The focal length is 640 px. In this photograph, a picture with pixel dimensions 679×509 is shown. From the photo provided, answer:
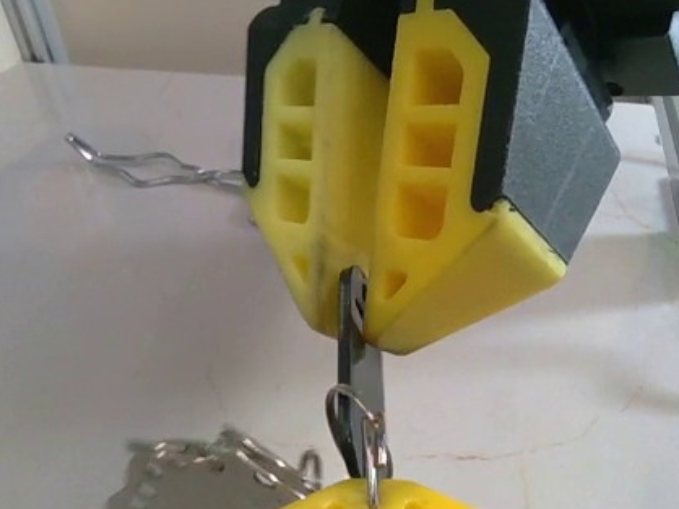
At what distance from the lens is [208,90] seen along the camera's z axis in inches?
26.39

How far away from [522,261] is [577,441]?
0.22 metres

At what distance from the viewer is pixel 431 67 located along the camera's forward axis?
0.11 meters

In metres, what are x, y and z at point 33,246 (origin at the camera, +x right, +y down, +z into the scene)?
(-0.218, -0.005, 0.462)

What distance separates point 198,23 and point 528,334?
1.907 ft

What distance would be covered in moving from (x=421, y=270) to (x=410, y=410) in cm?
22.6

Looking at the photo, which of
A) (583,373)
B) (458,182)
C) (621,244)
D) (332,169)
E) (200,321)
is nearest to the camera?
(458,182)

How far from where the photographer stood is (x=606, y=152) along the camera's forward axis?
0.434 feet

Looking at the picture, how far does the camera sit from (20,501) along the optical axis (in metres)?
0.29

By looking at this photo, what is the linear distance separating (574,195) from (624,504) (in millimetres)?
208

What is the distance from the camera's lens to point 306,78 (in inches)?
5.31

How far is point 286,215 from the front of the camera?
0.444ft

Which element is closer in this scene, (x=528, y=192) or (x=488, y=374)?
(x=528, y=192)

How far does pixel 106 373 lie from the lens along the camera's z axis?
357mm

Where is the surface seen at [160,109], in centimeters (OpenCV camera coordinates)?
(-17.6, -14.2, 63.9)

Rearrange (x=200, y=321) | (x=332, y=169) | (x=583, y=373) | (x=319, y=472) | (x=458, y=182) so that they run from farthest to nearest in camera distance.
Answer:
1. (x=200, y=321)
2. (x=583, y=373)
3. (x=319, y=472)
4. (x=332, y=169)
5. (x=458, y=182)

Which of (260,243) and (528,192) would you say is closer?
(528,192)

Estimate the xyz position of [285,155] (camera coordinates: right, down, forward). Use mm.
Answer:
(-11, -21, 136)

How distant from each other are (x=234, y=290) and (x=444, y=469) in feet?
0.59

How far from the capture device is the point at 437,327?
0.12 meters

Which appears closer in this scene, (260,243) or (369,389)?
(369,389)

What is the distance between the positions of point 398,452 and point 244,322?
13.0 centimetres

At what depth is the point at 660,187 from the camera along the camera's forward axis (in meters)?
0.47
